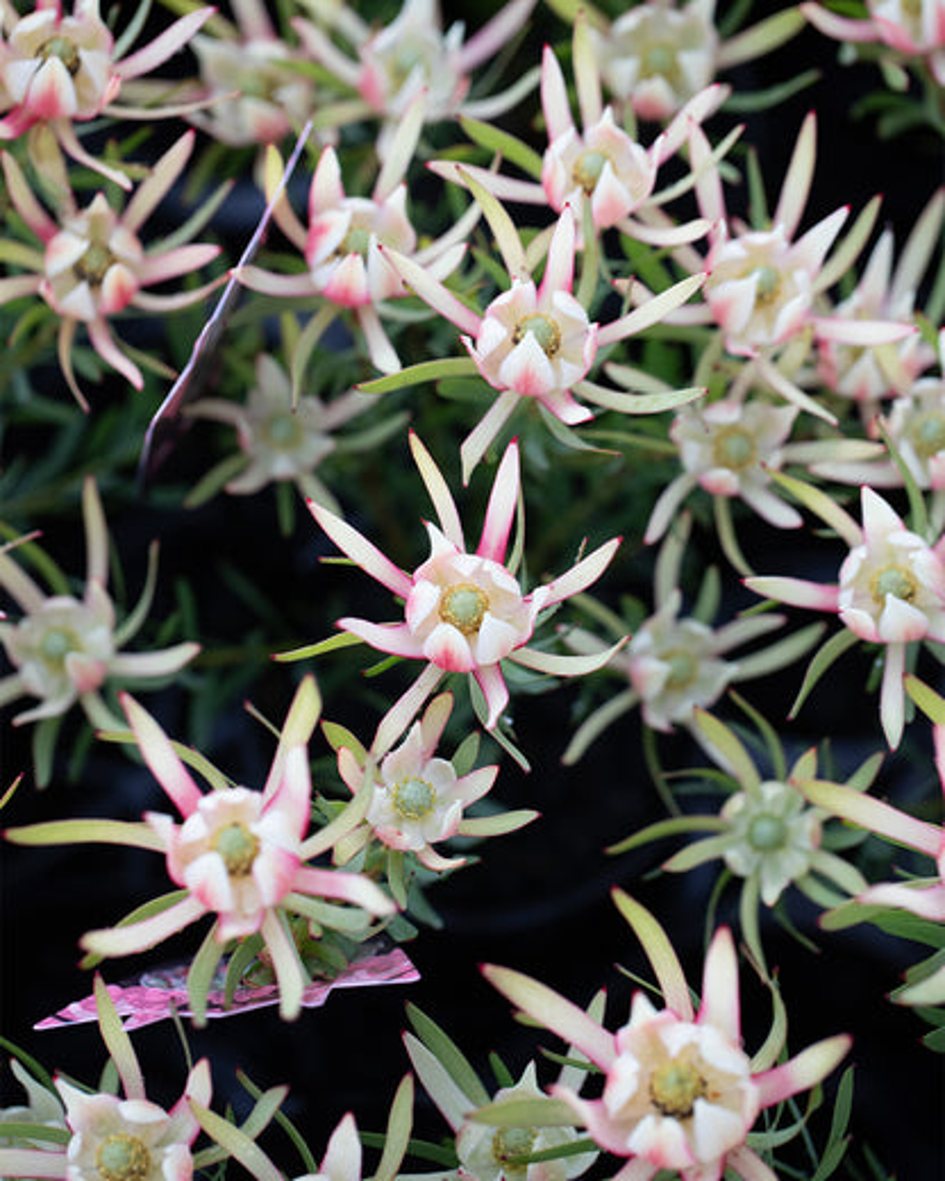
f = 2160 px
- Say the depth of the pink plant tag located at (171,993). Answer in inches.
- About 21.4 inches.
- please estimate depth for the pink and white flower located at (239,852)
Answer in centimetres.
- About 51.4 centimetres.
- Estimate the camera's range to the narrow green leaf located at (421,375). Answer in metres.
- About 0.570 metres.
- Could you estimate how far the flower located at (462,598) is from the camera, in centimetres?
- About 54.3 centimetres.
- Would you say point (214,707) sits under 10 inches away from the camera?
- No.
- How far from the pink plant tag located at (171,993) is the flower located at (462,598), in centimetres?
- About 12.4 centimetres.
